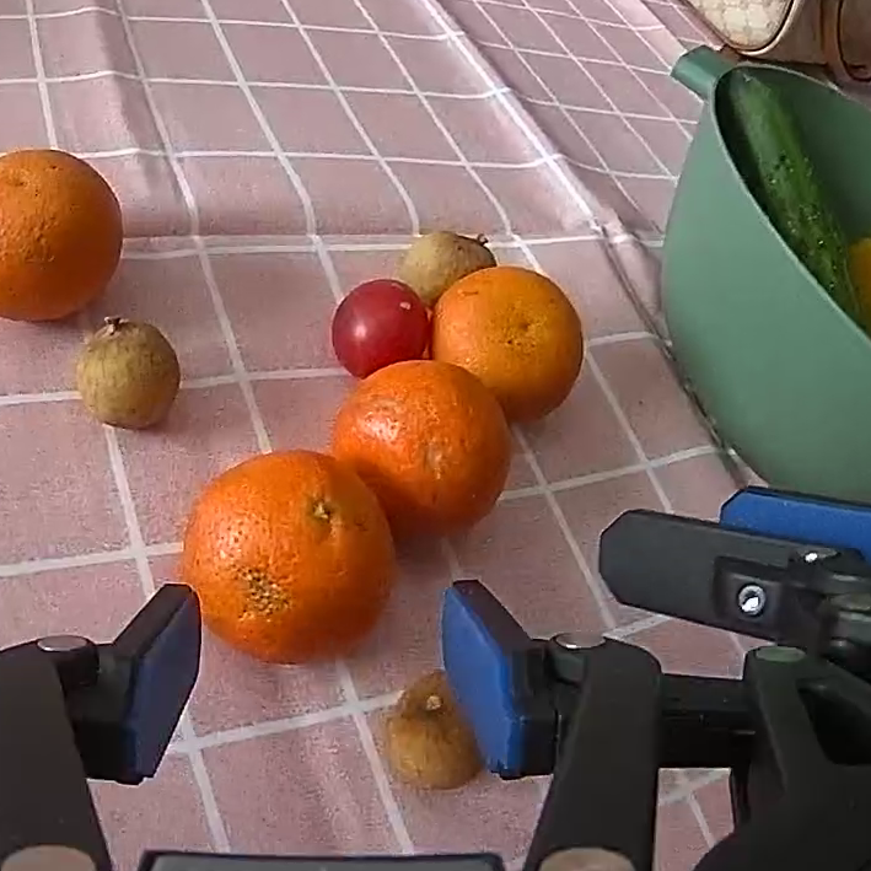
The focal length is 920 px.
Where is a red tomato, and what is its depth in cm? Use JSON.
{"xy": [380, 327], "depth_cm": 24.1}
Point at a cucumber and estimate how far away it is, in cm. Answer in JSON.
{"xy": [777, 166], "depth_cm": 27.1}
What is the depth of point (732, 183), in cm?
23.6
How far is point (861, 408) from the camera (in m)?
0.21
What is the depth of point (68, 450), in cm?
21.4
